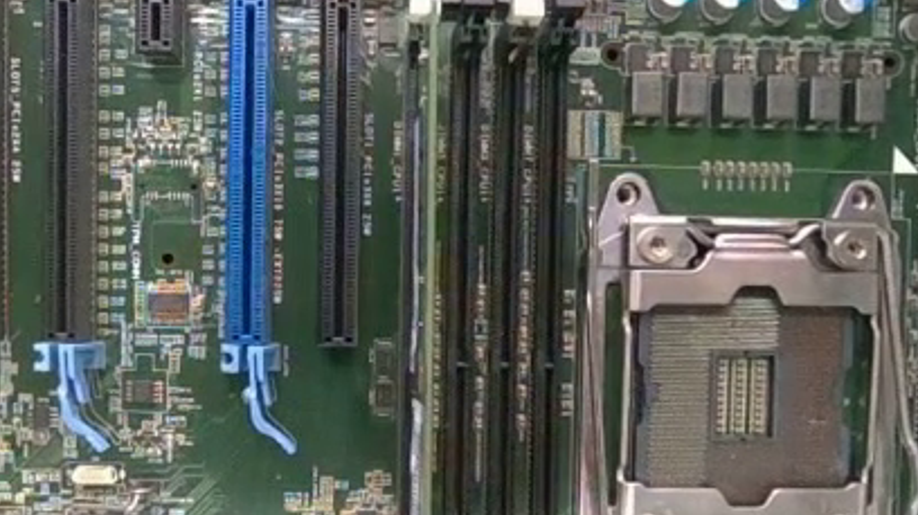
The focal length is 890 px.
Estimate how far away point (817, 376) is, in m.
0.21
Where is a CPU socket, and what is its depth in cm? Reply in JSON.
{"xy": [748, 441], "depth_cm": 20.9}
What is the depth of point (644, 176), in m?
0.21
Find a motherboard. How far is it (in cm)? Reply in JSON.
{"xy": [538, 237], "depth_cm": 20.7}
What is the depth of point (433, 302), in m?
0.20
